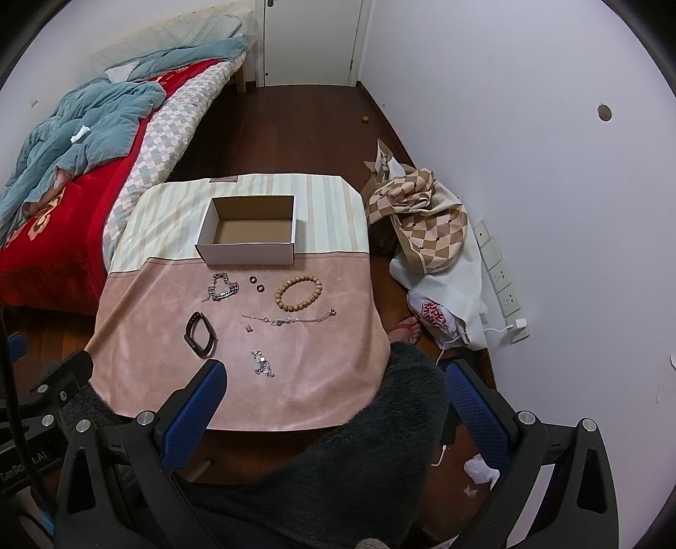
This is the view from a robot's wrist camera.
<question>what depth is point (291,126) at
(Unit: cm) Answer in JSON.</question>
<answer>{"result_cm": 146.7}</answer>
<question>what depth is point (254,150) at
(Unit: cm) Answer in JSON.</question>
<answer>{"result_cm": 131.2}</answer>
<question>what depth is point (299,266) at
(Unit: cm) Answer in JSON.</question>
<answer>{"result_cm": 48.9}</answer>
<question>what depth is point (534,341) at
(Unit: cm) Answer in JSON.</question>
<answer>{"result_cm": 60.9}</answer>
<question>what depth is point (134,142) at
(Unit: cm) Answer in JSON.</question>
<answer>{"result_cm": 56.8}</answer>
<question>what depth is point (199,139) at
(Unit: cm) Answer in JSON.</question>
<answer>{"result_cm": 134.0}</answer>
